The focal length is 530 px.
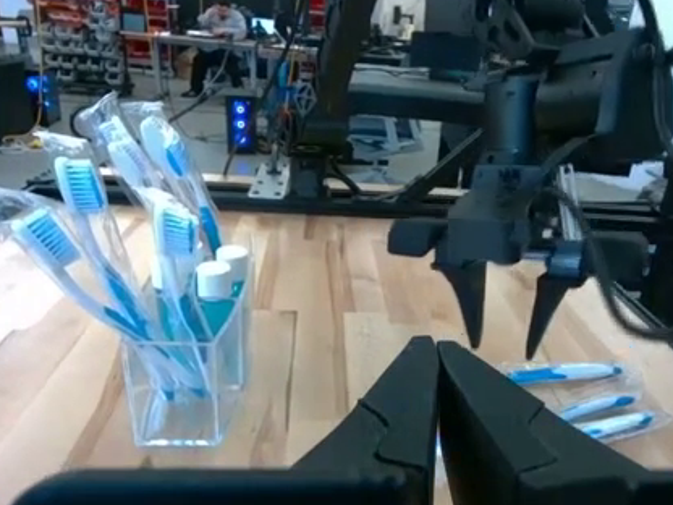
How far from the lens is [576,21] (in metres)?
0.359

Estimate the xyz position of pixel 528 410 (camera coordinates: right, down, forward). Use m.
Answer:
(0.027, 0.022, 0.070)

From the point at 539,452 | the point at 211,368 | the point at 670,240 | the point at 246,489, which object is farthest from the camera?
the point at 670,240

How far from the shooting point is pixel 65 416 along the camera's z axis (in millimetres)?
400

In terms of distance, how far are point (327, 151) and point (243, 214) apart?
0.154 meters

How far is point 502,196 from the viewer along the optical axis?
34.5 centimetres

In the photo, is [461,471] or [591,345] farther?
[591,345]

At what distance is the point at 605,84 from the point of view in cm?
29.7

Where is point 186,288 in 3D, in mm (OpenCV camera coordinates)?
(-87, 22, 316)

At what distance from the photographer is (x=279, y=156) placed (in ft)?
2.615

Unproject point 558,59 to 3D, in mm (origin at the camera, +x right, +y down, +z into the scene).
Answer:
(147, -128, 335)

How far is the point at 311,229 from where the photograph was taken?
2.444 feet

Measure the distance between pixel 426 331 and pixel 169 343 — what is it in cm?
27.0

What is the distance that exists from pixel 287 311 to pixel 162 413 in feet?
0.617

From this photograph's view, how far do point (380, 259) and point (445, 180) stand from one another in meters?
0.256

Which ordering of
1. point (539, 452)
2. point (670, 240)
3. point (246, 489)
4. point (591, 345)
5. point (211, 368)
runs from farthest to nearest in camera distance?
point (670, 240)
point (591, 345)
point (211, 368)
point (539, 452)
point (246, 489)

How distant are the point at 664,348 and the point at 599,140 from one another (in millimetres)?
314

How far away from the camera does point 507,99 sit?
0.345 meters

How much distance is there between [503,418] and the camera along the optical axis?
68mm

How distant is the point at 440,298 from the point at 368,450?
534 mm

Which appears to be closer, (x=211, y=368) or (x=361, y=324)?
(x=211, y=368)

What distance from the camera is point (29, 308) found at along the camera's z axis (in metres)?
0.521
